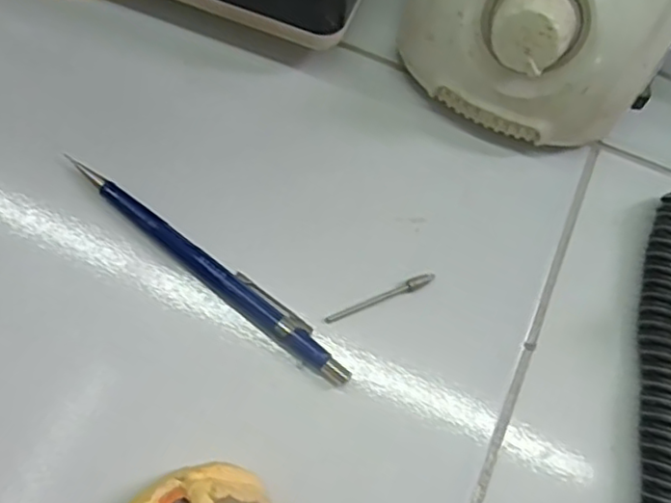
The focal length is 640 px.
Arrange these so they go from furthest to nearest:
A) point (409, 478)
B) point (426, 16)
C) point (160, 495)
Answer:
1. point (426, 16)
2. point (409, 478)
3. point (160, 495)

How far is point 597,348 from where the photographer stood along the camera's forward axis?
0.815 ft

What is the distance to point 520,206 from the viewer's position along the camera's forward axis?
0.268 m

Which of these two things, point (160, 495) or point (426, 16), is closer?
point (160, 495)

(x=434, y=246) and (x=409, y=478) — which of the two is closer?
(x=409, y=478)

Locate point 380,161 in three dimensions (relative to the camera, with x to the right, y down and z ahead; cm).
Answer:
(1.9, -3.8, 27.1)

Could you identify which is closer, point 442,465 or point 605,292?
point 442,465

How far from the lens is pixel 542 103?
24.9 cm

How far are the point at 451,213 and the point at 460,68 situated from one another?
5.7 centimetres

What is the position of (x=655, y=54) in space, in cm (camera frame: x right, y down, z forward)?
(11.9, -7.3, 23.9)

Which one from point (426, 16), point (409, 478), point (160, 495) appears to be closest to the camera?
point (160, 495)

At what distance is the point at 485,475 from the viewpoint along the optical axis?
0.231 meters

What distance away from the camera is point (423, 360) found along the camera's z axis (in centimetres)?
24.5

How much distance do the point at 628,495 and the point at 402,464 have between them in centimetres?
8.0

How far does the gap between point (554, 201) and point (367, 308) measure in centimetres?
9.3

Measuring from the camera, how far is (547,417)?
0.240 m

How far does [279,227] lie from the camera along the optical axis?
280mm

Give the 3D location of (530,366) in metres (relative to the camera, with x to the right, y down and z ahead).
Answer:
(0.075, 0.044, 0.246)

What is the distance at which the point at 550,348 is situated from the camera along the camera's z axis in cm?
24.8

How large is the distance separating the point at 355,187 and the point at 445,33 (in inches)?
2.77

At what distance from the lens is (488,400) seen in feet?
0.792

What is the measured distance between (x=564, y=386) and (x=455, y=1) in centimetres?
15.1

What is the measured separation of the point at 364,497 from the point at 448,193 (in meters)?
0.123
